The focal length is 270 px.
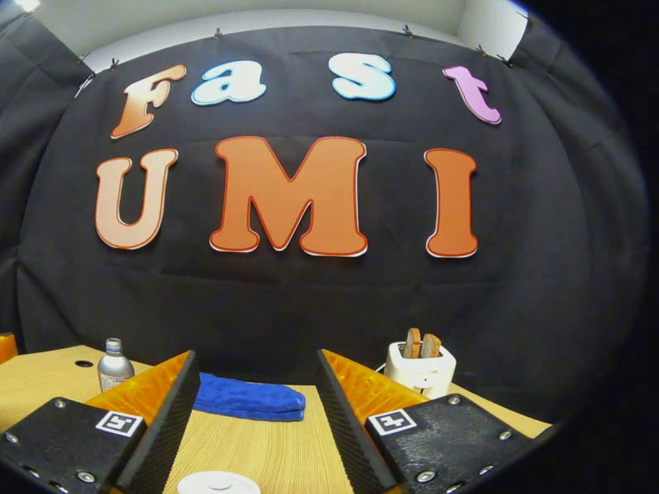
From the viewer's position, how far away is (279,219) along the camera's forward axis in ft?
2.054

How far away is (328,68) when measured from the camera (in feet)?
2.278

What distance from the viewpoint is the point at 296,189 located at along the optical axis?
62.9 centimetres

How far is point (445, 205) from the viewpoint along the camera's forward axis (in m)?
0.638

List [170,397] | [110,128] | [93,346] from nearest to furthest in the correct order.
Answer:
[170,397] → [93,346] → [110,128]

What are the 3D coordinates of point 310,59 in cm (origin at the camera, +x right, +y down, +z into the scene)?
(-0.6, -73.1, 70.3)

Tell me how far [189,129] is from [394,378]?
0.892 metres

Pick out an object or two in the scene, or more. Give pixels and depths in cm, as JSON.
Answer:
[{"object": "bottle", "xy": [114, 365], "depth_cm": 26.5}, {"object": "folded blue cloth", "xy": [248, 398], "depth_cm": 49.1}, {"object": "white toaster", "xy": [421, 366], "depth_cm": 42.4}]

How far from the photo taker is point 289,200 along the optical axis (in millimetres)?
628

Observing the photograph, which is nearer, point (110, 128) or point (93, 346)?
point (93, 346)

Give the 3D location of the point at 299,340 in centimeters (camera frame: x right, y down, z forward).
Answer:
(-6.5, 27.2, 63.7)

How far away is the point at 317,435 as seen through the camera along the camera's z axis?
0.403 meters

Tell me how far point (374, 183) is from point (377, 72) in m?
0.481

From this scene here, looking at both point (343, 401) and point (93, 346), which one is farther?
point (93, 346)

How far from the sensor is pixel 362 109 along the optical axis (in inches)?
26.03

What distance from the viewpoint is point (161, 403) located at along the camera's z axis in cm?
7.7

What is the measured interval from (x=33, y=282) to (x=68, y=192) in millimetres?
410

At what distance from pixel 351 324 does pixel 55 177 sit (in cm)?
119.5
